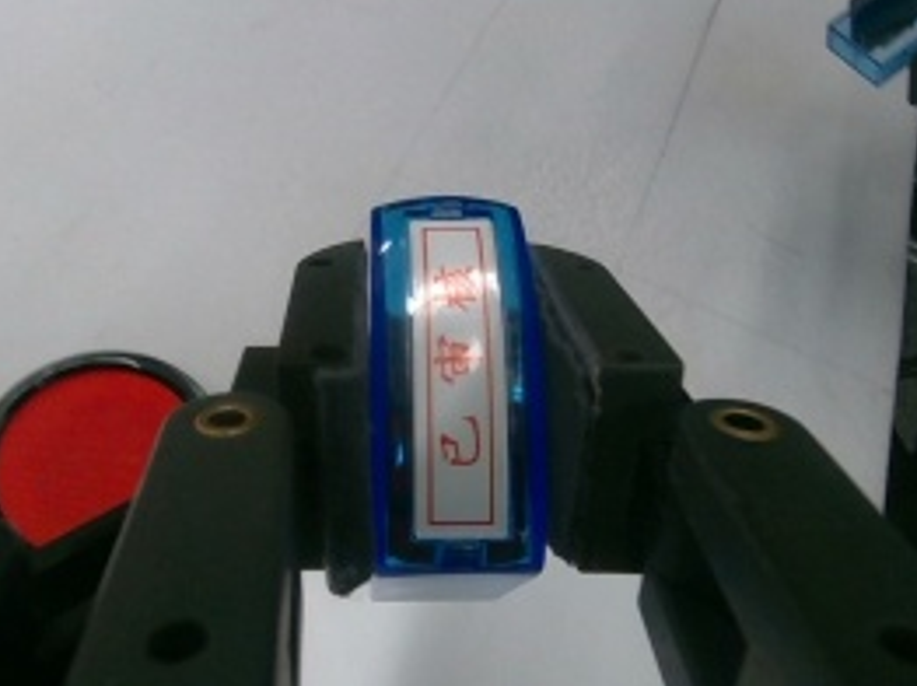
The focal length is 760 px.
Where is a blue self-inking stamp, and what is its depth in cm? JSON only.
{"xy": [456, 309], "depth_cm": 8.5}
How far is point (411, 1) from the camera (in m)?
0.341
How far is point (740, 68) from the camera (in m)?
0.350
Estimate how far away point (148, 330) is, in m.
0.242
